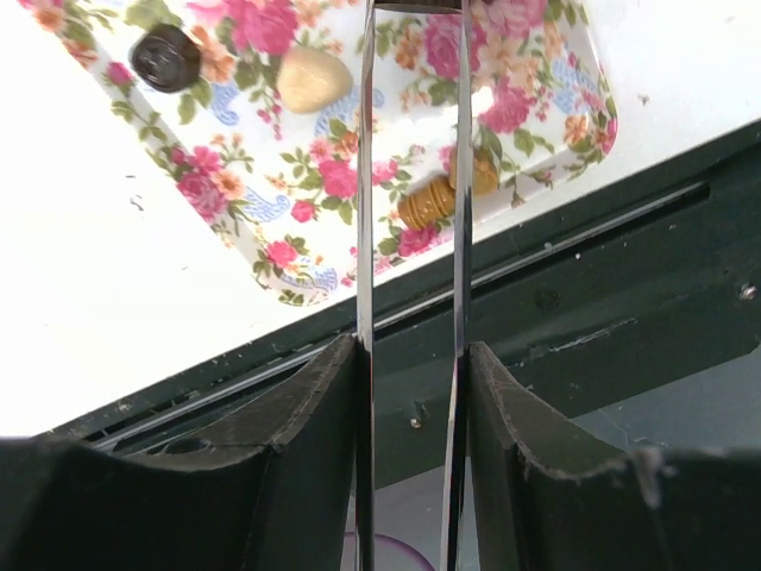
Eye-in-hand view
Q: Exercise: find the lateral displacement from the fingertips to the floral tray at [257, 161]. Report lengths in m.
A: For the floral tray at [257, 161]: 0.089 metres to the left.
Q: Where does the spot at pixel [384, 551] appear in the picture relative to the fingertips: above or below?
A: The spot at pixel [384, 551] appears below the fingertips in the picture.
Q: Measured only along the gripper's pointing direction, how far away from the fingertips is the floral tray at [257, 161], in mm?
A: 143 millimetres more.
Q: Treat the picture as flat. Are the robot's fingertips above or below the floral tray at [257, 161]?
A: The robot's fingertips appear below the floral tray at [257, 161] in the picture.
